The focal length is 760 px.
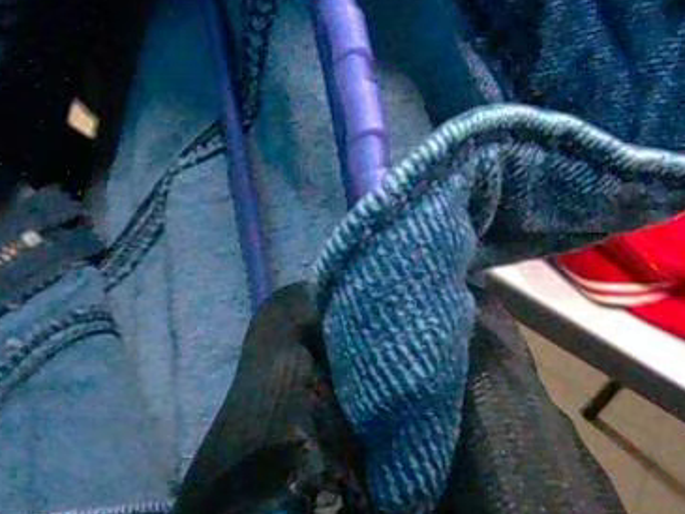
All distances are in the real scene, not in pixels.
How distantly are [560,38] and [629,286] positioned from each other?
260 mm

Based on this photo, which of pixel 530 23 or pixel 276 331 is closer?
pixel 276 331

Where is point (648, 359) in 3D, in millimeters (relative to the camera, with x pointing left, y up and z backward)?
(-130, -43, -329)

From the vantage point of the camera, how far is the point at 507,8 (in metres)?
0.11

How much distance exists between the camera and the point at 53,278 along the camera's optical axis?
218 millimetres

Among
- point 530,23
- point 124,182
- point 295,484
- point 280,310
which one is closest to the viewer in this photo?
point 295,484

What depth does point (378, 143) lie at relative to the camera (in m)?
0.09

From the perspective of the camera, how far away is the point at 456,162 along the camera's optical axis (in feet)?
0.20

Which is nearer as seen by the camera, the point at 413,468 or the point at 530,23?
the point at 413,468

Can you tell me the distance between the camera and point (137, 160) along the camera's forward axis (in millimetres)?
203

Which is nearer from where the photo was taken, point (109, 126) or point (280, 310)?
point (280, 310)

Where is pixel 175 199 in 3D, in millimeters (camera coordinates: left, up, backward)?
(39, 13, -172)

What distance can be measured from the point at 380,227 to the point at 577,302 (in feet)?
0.97

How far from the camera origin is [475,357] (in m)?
0.07

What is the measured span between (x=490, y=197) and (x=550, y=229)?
0.01m

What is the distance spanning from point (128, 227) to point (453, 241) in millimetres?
157

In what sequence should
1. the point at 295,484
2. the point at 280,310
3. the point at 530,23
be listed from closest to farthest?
the point at 295,484
the point at 280,310
the point at 530,23

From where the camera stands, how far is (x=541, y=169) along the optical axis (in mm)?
68

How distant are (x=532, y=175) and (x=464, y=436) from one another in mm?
24

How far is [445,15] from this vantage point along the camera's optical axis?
0.408 ft

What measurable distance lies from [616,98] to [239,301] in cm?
7.6

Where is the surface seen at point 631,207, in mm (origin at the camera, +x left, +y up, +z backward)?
(-29, 5, -78)

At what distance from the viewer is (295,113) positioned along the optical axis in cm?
13.9
